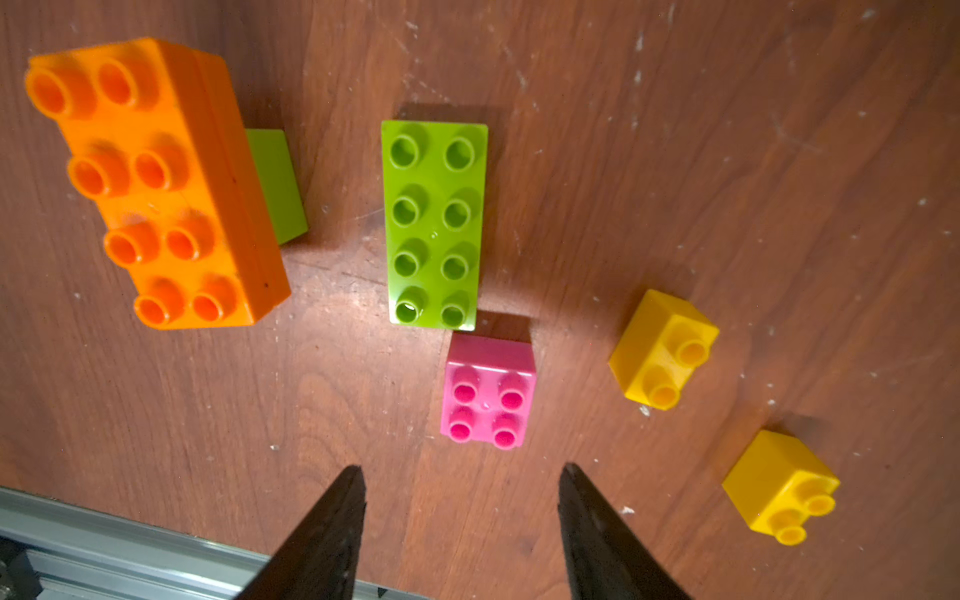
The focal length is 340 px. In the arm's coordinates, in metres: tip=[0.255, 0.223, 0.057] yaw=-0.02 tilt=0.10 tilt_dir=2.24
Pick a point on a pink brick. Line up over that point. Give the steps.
Pink brick: pixel (488, 392)
Going straight down, the gripper lands at: (472, 418)
Error right in the image ≈ 0.005 m
Error up in the image ≈ 0.010 m
Image right, in the arm's axes = (cos(yaw), sin(yaw)) = (cos(-0.02), sin(-0.02)) = (1.000, -0.020)
Image up, in the arm's axes = (-sin(yaw), cos(yaw)) = (0.020, 1.000)
Move = error right × image right + error up × image up = 0.005 × (1.000, -0.020) + 0.010 × (0.020, 1.000) = (0.005, 0.010) m
Target = tip + move = (0.255, 0.223) + (0.005, 0.010) = (0.260, 0.233) m
Distance to move = √(0.005² + 0.010²) = 0.011 m
Lined up before moving (within 0.02 m)? 0.011 < 0.02, so yes
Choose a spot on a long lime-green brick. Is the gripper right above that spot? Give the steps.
Long lime-green brick: pixel (434, 224)
Going straight down, the gripper lands at: (472, 418)
Error right in the image ≈ -0.013 m
Error up in the image ≈ 0.063 m
Image right, in the arm's axes = (cos(yaw), sin(yaw)) = (cos(-0.02), sin(-0.02)) = (1.000, -0.020)
Image up, in the arm's axes = (-sin(yaw), cos(yaw)) = (0.020, 1.000)
Move = error right × image right + error up × image up = -0.013 × (1.000, -0.020) + 0.063 × (0.020, 1.000) = (-0.012, 0.063) m
Target = tip + move = (0.255, 0.223) + (-0.012, 0.063) = (0.243, 0.286) m
Distance to move = √((-0.012)² + 0.063²) = 0.064 m
Lined up (within 0.02 m)? 0.064 ≥ 0.02, so no
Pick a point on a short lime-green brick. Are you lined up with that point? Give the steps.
Short lime-green brick: pixel (275, 181)
Going straight down, the gripper lands at: (472, 418)
Error right in the image ≈ -0.063 m
Error up in the image ≈ 0.074 m
Image right, in the arm's axes = (cos(yaw), sin(yaw)) = (cos(-0.02), sin(-0.02)) = (1.000, -0.020)
Image up, in the arm's axes = (-sin(yaw), cos(yaw)) = (0.020, 1.000)
Move = error right × image right + error up × image up = -0.063 × (1.000, -0.020) + 0.074 × (0.020, 1.000) = (-0.062, 0.075) m
Target = tip + move = (0.255, 0.223) + (-0.062, 0.075) = (0.193, 0.298) m
Distance to move = √((-0.062)² + 0.075²) = 0.097 m
Lined up (within 0.02 m)? 0.097 ≥ 0.02, so no
